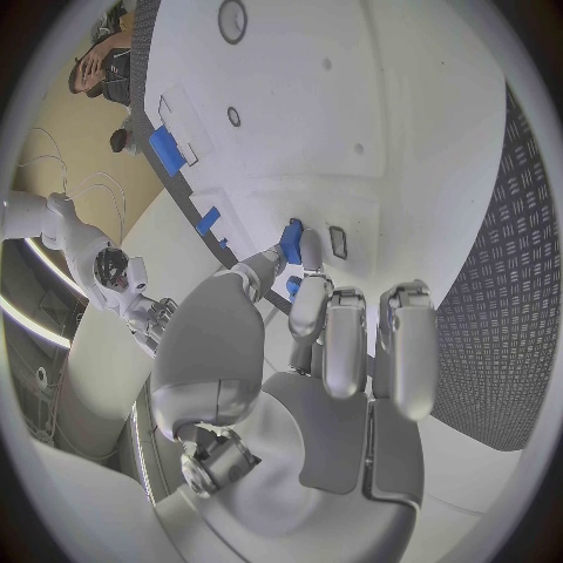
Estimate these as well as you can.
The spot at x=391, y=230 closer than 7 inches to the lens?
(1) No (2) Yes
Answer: (2)
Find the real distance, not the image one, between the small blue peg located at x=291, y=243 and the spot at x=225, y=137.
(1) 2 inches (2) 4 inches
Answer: (2)
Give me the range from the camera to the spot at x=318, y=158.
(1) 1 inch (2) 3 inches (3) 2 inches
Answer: (2)
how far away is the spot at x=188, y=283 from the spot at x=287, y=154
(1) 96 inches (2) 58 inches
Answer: (2)
